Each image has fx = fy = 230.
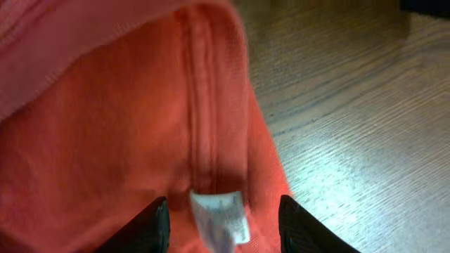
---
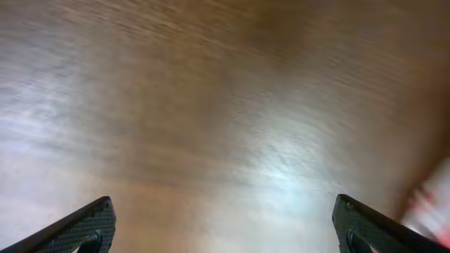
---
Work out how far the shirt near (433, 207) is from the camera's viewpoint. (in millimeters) 160
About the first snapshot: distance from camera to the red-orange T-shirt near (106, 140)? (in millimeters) 127
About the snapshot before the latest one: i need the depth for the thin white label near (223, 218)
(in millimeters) 138
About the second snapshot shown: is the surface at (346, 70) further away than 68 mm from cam Yes
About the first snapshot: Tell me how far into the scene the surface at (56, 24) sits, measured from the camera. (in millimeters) 119
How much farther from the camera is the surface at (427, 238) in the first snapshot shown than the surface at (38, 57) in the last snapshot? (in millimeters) 93
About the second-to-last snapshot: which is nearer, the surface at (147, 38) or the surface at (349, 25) surface at (147, 38)
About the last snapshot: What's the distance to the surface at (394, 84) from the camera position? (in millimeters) 106
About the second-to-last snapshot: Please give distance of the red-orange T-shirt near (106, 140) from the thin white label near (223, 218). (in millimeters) 82
